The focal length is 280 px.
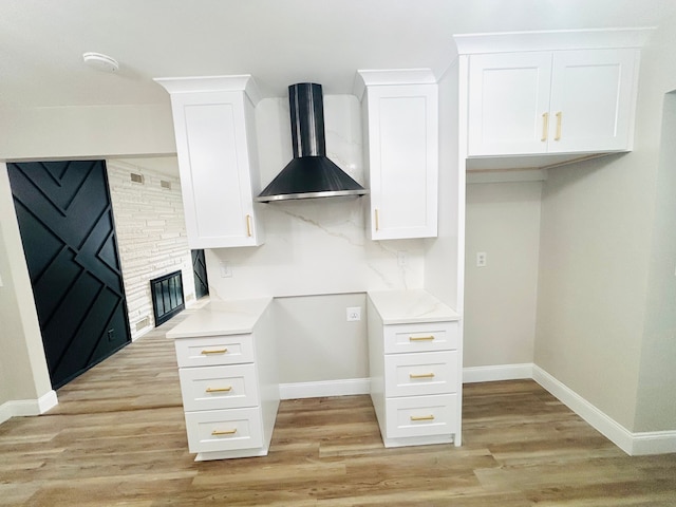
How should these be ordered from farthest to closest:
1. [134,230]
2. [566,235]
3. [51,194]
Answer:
[134,230] > [51,194] > [566,235]

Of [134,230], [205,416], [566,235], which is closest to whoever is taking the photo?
[205,416]

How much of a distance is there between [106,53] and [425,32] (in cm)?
167

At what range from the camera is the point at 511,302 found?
7.91ft

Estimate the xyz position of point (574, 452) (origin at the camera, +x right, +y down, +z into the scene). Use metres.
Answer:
(1.48, 1.24, 1.73)

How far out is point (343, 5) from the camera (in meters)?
1.22

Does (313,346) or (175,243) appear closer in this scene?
(313,346)

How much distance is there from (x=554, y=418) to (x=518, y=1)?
2.57 m

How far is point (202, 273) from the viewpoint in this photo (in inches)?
241

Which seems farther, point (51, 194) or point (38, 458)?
point (51, 194)

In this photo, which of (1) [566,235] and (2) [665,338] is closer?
(2) [665,338]

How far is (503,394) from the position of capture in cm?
229

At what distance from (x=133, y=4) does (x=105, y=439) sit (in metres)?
2.71

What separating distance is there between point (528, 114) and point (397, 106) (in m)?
0.76

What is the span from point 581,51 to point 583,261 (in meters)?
1.30

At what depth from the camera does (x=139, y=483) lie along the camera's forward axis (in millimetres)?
1661

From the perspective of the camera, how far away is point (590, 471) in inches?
63.0

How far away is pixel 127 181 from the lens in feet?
12.8

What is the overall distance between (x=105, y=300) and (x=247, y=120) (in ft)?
10.4

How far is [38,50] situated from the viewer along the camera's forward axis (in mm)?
1397

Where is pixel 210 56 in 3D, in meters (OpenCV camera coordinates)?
(-0.71, -1.10, 1.54)

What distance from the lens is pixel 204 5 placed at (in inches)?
46.7

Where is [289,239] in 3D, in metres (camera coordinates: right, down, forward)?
(-0.39, -0.12, 2.26)
